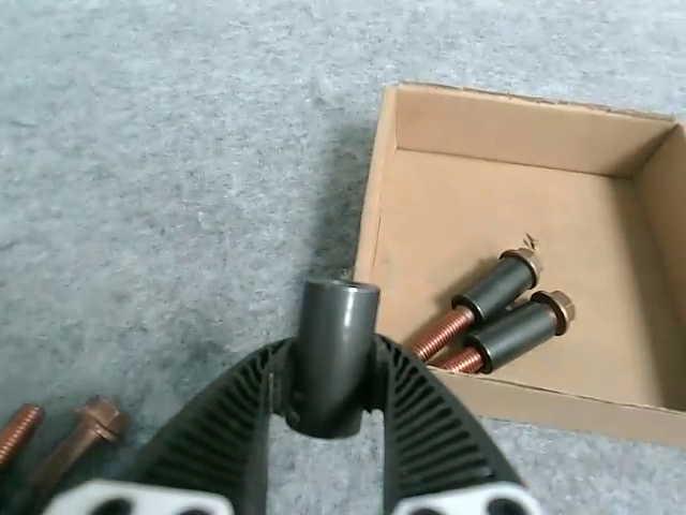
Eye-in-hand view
Please tell me how long the dark cylindrical metal sleeve at 332,348 is.
A) 35 mm
B) 17 mm
Answer:
A)
Could a parallel gripper set to 30 mm close around the dark cylindrical metal sleeve at 332,348?
A) Yes
B) No
Answer:
A)
So how far is the bolt at 516,273 from the dark cylindrical metal sleeve at 332,348?
A) 123 mm
B) 211 mm
Answer:
A)
Give me the range from the camera to the cardboard box at 479,174.
A) 168 mm
B) 259 mm
C) 400 mm
D) 618 mm
Answer:
B)
Order the bolt at 516,273 and the dark cylindrical metal sleeve at 332,348 by distance to the camera: which is closest?
A) the dark cylindrical metal sleeve
B) the bolt
Answer:
A)
